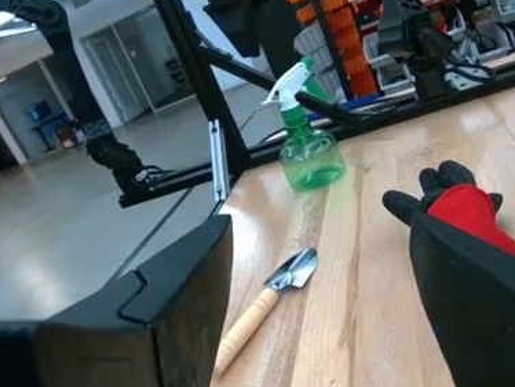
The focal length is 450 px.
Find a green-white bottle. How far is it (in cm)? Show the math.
Position in the image: (311, 160)
Opposite edges: (284, 73), (320, 187)
Apparent size = √((320 − 284)² + (187 − 73)²) = 120 px
Physical size ≈ 16.6 cm
Depth = focal length × physical size / apparent size = 450 × 16.6 / 120 = 62.3 cm
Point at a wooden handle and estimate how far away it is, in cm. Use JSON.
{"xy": [241, 331], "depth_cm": 38.2}
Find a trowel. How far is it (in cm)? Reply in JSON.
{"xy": [291, 276], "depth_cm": 44.4}
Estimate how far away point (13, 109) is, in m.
4.82
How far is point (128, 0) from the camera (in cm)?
494.8
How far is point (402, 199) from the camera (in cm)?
41.8
